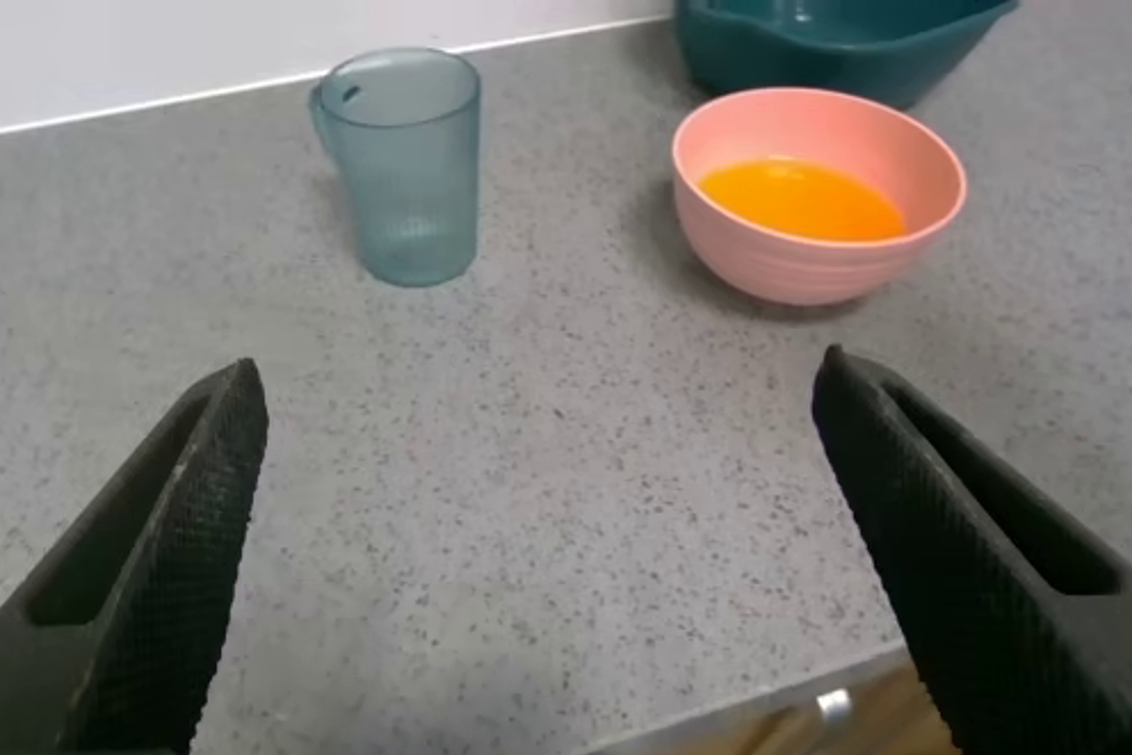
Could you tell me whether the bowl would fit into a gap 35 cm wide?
Yes
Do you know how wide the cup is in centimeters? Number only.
7.4
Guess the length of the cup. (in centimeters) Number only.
13.0
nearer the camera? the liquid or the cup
cup
